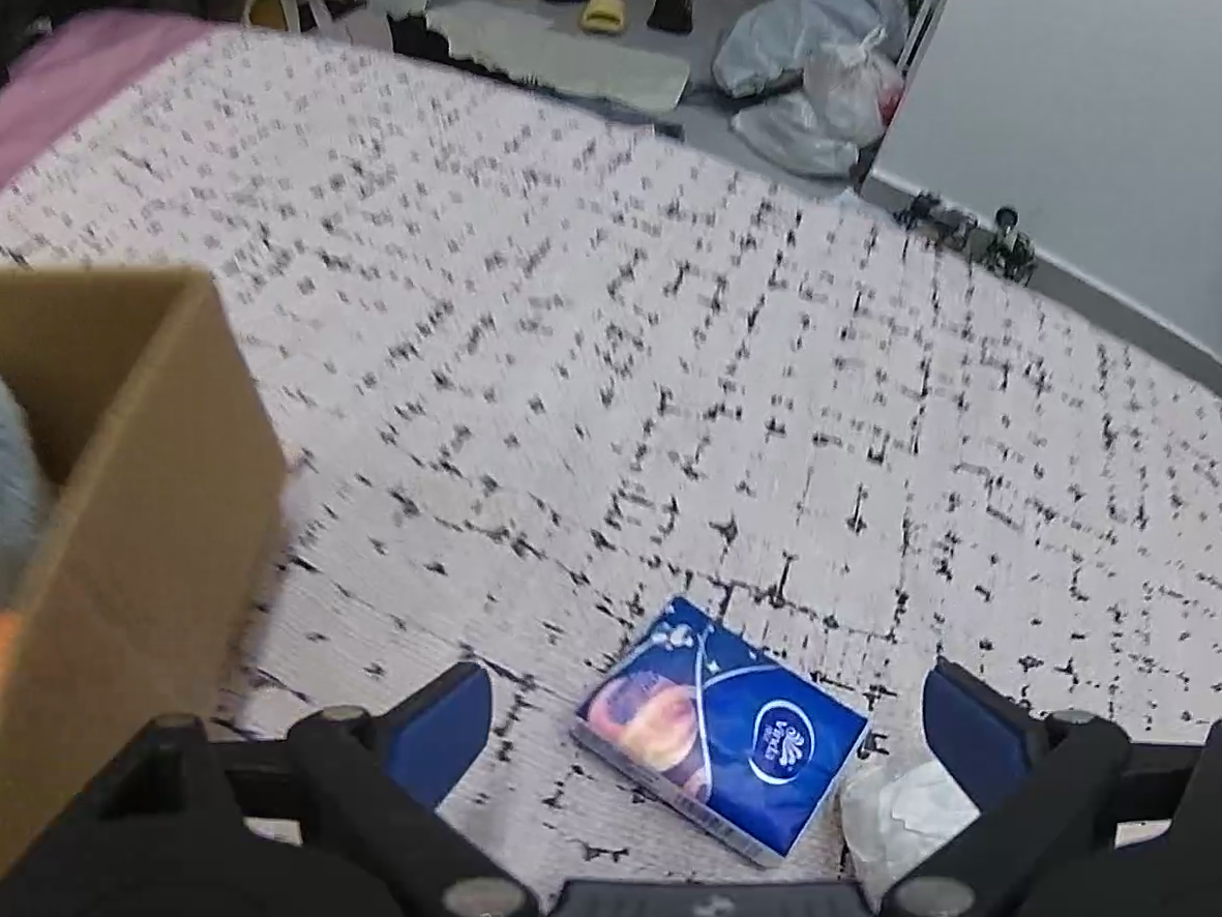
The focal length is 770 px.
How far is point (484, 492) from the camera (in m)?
0.266
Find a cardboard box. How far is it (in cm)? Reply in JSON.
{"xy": [114, 543], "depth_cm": 12.2}
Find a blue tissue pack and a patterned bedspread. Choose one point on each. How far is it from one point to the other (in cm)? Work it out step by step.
Blue tissue pack: pixel (735, 740), depth: about 21.2 cm
Patterned bedspread: pixel (574, 371), depth: about 31.1 cm
Offset across the image: about 13.5 cm
Depth offset = 31.1 - 21.2 = 9.9 cm
Total distance = sqrt(offset across the image^2 + depth offset^2) = sqrt(13.5^2 + 9.9^2) = 16.7 cm
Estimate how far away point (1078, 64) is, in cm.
106.2
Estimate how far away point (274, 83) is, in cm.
41.1
